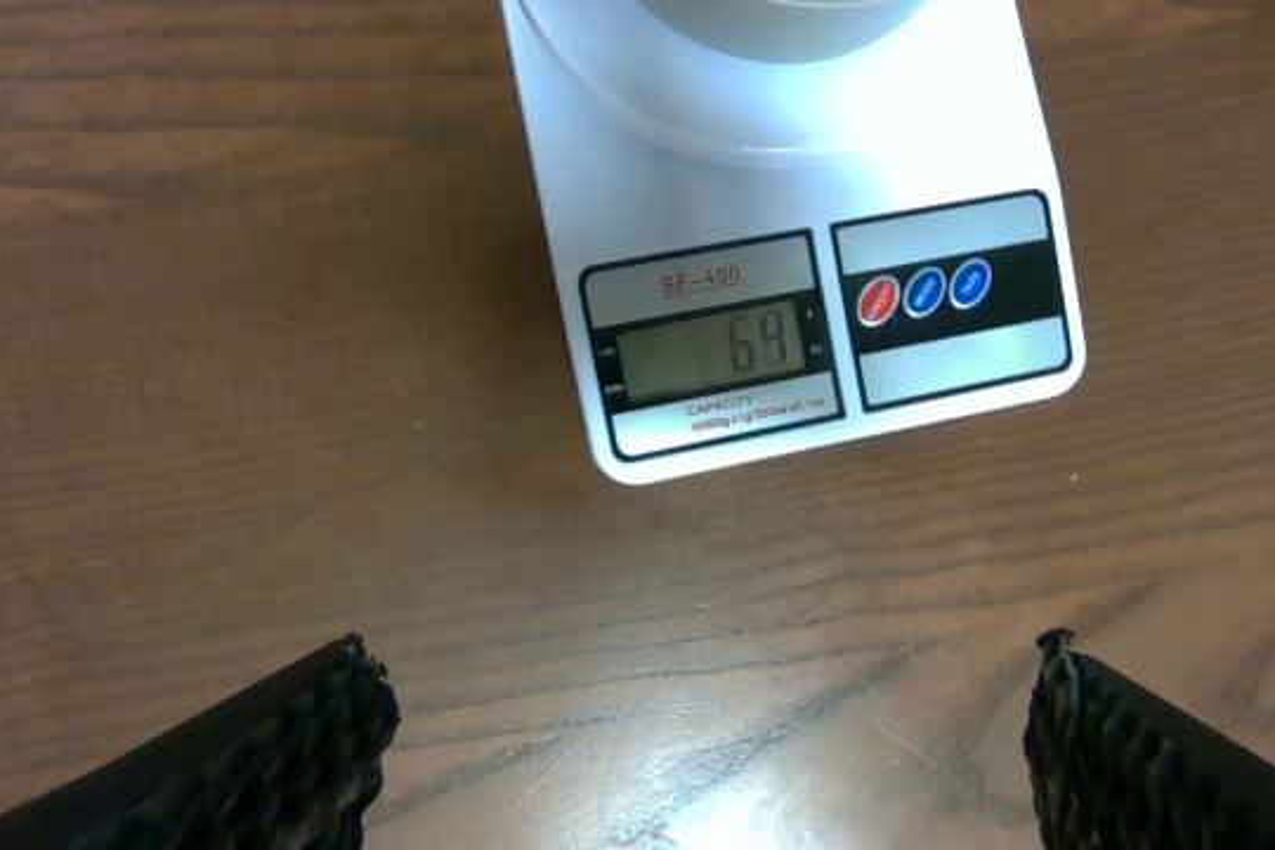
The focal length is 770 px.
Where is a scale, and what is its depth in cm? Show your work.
Pixel: (780, 201)
Edge pixels: (551, 247), (1051, 147)
Size in the image = sqrt((1051 - 551)^2 + (247 - 147)^2) = 510 px
Actual size: about 15.1 cm
Distance = focal length * actual size / size in the image = 770 * 15.1 / 510 = 22.8 cm
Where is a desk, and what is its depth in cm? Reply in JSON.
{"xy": [237, 282], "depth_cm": 22.1}
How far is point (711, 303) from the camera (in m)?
0.216
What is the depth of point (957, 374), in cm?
22.6
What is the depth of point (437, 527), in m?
0.222
